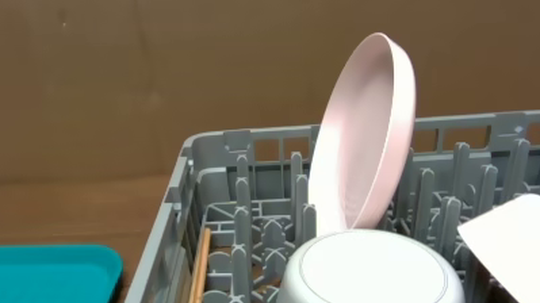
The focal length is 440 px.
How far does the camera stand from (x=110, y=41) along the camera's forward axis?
0.552m

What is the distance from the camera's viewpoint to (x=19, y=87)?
0.568m

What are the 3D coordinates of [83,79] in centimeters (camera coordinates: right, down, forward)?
(-25.1, -9.8, 56.8)

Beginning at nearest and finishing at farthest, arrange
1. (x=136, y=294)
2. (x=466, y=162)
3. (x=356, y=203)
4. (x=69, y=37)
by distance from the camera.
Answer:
1. (x=136, y=294)
2. (x=356, y=203)
3. (x=466, y=162)
4. (x=69, y=37)

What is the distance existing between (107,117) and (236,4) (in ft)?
0.749

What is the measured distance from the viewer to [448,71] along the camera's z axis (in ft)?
1.913

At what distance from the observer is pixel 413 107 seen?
29.6cm

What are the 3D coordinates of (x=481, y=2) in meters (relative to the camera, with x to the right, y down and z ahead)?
(0.242, -0.173, 0.556)

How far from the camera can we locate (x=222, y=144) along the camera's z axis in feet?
1.560

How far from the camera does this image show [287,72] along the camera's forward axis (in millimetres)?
576

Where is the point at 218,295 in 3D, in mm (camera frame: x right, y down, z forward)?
(-41, 114, 339)

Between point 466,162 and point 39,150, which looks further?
point 39,150

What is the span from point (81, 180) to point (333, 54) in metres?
0.393

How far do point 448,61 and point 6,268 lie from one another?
0.565 meters

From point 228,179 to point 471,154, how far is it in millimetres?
252

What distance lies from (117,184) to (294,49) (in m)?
0.301

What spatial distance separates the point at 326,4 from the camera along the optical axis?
0.549 meters

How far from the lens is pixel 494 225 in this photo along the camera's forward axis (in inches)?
10.72

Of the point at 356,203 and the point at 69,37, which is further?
the point at 69,37

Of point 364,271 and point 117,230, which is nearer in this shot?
point 364,271

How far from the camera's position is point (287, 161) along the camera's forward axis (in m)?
0.486

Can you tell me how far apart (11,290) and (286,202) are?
29.4 cm

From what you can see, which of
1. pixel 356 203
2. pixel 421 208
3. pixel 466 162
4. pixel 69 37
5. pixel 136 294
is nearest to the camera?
pixel 136 294
